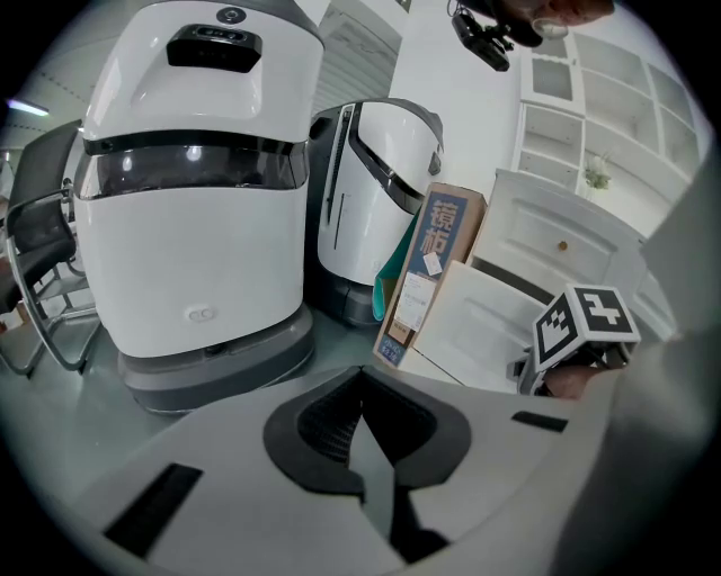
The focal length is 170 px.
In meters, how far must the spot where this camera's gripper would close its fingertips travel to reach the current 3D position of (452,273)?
0.251

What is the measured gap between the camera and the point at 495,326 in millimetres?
243

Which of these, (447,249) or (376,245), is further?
(376,245)

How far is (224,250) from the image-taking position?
0.836 ft

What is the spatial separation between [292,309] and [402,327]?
0.371 metres

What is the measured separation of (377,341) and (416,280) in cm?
31.3

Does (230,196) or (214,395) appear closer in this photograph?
(230,196)

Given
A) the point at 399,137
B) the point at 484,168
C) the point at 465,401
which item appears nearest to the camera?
the point at 465,401

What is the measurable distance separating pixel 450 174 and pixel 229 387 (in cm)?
137.5

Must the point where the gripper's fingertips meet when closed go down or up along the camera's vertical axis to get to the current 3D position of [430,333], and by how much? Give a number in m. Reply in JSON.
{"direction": "down", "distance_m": 0.045}

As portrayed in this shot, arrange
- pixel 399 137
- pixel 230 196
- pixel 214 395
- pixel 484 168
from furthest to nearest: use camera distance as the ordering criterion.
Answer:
pixel 484 168 > pixel 399 137 > pixel 214 395 > pixel 230 196

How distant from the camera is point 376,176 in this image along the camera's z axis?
0.566m

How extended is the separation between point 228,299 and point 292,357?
0.851ft

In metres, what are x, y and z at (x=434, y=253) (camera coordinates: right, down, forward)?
(0.209, -0.094, 0.454)

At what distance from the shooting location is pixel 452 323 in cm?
29.8

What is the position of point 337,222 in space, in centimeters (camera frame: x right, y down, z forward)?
(-9.5, -27.2, 68.5)

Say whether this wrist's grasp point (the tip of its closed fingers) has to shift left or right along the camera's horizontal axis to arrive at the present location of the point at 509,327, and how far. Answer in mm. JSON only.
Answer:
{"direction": "right", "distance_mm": 239}

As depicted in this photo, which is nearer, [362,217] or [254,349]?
[254,349]

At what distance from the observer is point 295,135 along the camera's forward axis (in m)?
0.264

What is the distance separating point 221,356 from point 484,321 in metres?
0.563

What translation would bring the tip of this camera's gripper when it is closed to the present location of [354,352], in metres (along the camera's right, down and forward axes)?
(-0.033, 0.232, 0.600)

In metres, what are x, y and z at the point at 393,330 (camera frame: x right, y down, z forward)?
(0.124, 0.160, 0.612)

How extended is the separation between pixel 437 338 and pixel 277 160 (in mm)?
475

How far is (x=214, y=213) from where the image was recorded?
0.217 m

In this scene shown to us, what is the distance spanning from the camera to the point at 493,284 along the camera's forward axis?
23.9 cm

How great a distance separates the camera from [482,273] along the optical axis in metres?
0.252

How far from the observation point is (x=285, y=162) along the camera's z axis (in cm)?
28.1
